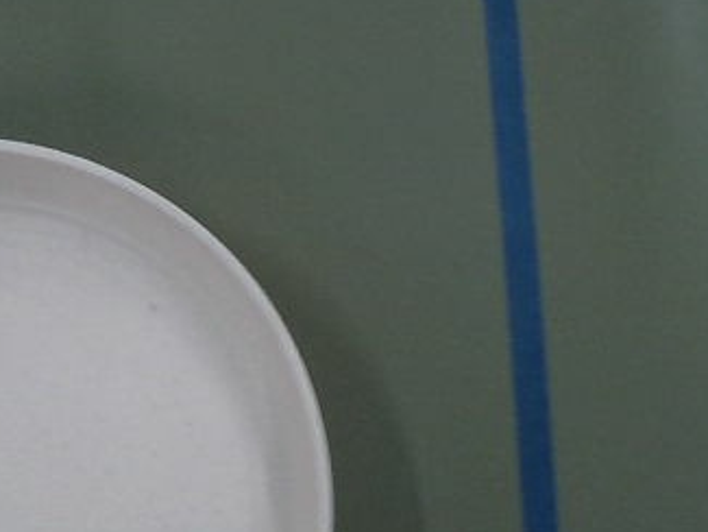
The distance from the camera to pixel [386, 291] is two hundred ninety-one millimetres.
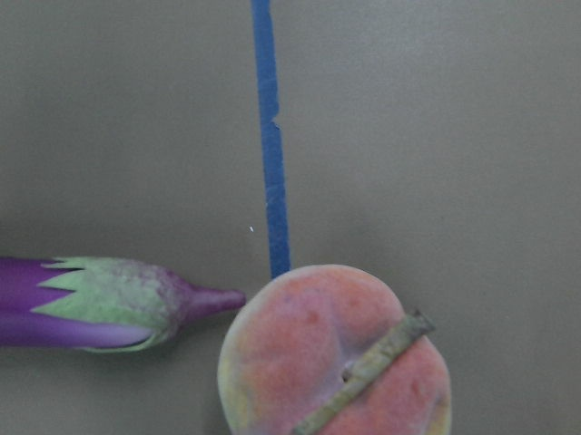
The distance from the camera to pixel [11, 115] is two hundred eight millimetres.
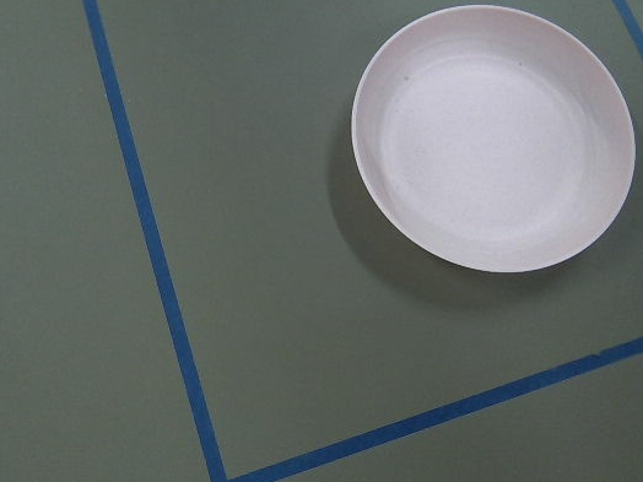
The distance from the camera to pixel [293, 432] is three hundred sixty-eight millimetres.
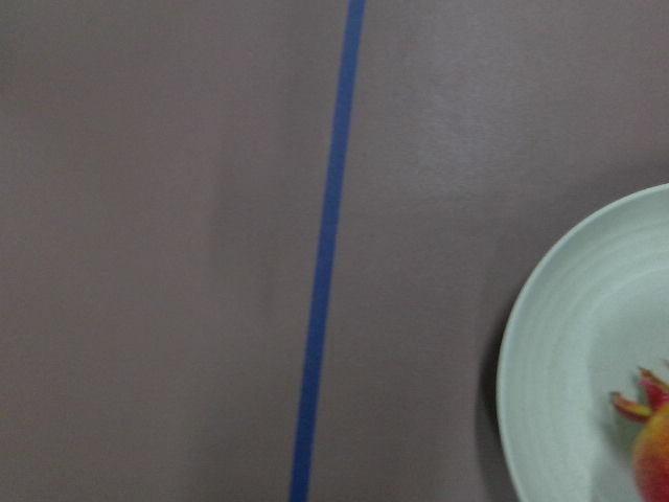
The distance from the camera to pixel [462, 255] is two hundred seventy-two millimetres.
